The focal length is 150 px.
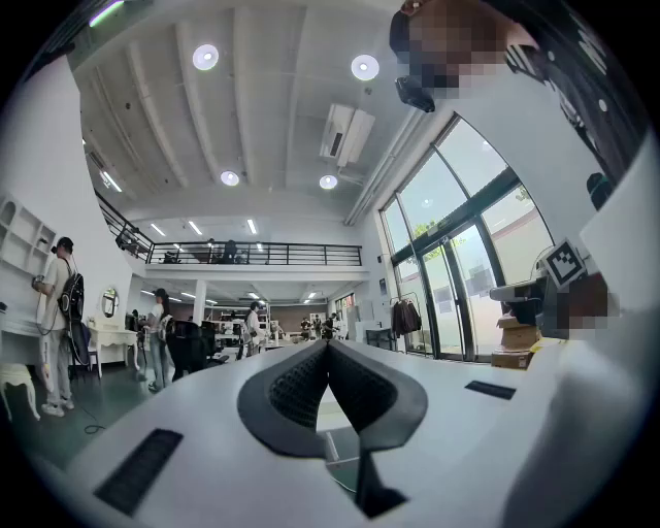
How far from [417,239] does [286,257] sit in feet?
12.904

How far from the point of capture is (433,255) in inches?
118.85

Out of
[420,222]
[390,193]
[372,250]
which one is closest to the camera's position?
[420,222]

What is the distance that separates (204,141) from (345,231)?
19.187 feet

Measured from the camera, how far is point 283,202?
5.650 meters

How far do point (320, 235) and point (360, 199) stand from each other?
1914 mm

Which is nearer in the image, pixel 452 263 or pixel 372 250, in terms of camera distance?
pixel 452 263

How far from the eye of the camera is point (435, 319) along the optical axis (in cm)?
285.2

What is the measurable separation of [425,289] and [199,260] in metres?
6.744

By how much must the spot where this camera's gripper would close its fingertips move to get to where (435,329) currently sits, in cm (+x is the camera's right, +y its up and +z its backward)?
(233.1, -134.1, -267.3)

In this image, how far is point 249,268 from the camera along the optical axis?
14.404ft

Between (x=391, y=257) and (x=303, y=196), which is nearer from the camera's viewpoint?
(x=391, y=257)

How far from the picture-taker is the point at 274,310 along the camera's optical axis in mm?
7244

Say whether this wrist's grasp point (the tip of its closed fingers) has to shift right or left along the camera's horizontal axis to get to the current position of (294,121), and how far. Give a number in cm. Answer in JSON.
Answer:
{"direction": "left", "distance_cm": 87.8}

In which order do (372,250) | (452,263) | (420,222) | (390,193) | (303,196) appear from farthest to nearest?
(303,196)
(372,250)
(390,193)
(420,222)
(452,263)

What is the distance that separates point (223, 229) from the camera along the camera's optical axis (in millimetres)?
6598

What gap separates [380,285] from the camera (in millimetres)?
4529

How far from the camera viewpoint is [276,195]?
5668 mm

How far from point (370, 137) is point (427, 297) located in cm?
458.6

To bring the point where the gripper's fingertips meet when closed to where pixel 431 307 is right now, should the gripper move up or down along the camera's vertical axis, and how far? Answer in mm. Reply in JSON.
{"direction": "down", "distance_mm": 895}

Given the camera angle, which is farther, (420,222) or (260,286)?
(260,286)

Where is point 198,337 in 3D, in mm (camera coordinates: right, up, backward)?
(-1254, -724, -1195)

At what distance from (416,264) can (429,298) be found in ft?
3.014

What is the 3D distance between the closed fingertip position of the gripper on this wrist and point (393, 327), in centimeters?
378.8

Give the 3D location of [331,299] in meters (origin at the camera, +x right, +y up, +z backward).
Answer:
(0.271, -1.760, -7.627)

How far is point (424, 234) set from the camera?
3160 mm

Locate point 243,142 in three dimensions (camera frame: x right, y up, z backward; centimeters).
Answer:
(-250.7, 372.0, -371.3)
